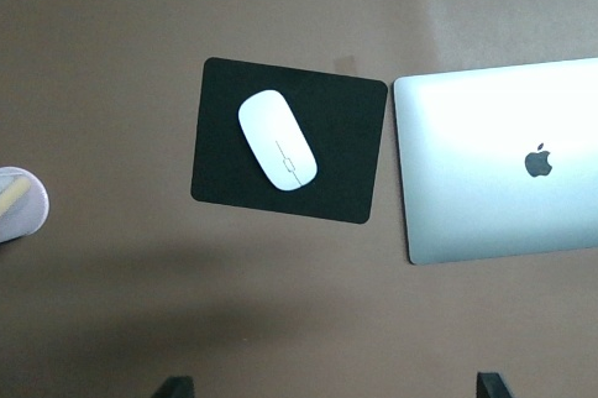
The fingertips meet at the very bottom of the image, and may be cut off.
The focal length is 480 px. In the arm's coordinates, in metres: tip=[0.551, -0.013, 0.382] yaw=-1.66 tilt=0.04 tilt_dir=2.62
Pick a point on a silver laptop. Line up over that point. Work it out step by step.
Silver laptop: at (535, 155)
Spot straight below the gripper: (365, 216)
Offset right in the picture ≈ 0.192 m
Offset up in the picture ≈ 0.066 m
Picture right, in the arm's axes = (cos(yaw), sin(yaw)) = (cos(-1.66), sin(-1.66)) = (-0.089, -0.996)
Picture up, in the arm's axes = (-sin(yaw), cos(yaw)) = (0.996, -0.089)
Move = offset right × picture right + offset up × picture up = 0.192 × (-0.089, -0.996) + 0.066 × (0.996, -0.089) = (0.049, -0.197) m
Goal = tip + move = (0.551, -0.013) + (0.049, -0.197) = (0.600, -0.210) m
Length of the move = √(0.049² + (-0.197)²) = 0.203 m
Already lined up (within 0.02 m)? 0.203 ≥ 0.02, so no
